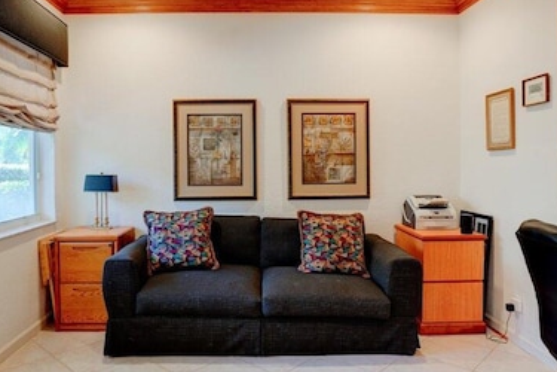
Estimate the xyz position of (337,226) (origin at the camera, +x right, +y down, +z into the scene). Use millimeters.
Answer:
(453, 306, 3117)

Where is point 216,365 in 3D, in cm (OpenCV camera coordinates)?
(-41, 113, 256)

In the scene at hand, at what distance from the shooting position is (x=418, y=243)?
309cm

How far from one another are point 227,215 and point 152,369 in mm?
1344

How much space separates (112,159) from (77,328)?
1.37 m

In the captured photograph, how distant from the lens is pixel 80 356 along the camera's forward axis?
2626mm

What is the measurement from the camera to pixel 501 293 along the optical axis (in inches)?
122

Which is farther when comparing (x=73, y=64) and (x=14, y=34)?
(x=73, y=64)

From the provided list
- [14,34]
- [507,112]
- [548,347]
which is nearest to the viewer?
[548,347]

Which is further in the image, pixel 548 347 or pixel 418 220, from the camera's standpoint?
pixel 418 220

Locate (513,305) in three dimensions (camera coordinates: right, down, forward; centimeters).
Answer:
(162, 82, 289)

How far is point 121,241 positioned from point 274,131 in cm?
157

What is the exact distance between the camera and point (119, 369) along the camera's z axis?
2473mm

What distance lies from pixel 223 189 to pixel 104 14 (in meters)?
1.87

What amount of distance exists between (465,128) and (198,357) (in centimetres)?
286

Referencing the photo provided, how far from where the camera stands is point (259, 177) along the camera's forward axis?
3.47 m

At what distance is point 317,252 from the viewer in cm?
304

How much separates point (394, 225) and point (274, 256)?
1.13 m

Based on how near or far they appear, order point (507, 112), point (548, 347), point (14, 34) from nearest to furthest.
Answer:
point (548, 347) → point (14, 34) → point (507, 112)

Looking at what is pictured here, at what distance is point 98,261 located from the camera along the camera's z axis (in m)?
2.99

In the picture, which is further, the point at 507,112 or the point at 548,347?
the point at 507,112

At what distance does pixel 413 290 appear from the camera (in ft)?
8.77

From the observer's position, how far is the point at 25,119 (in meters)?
2.66
